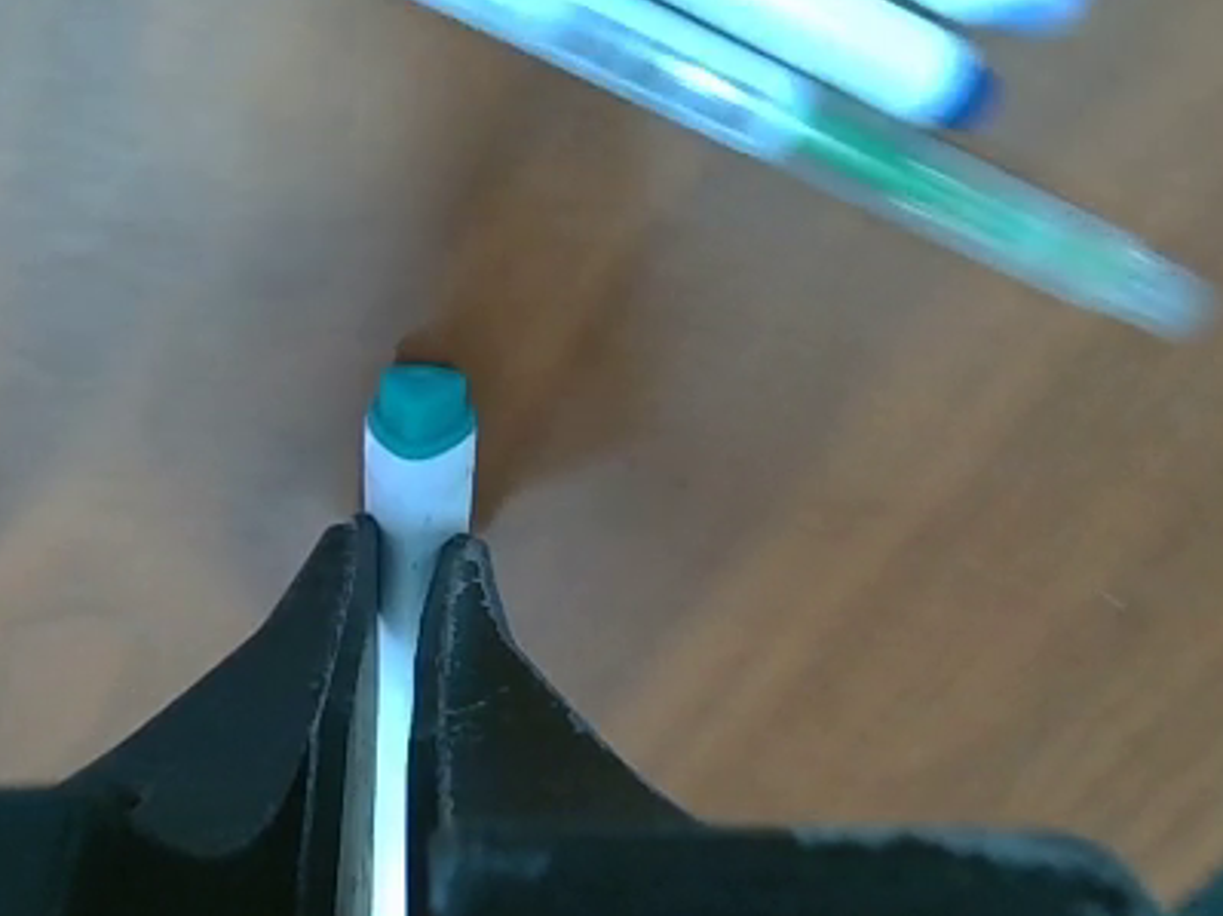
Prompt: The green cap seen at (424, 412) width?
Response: 0.5 in

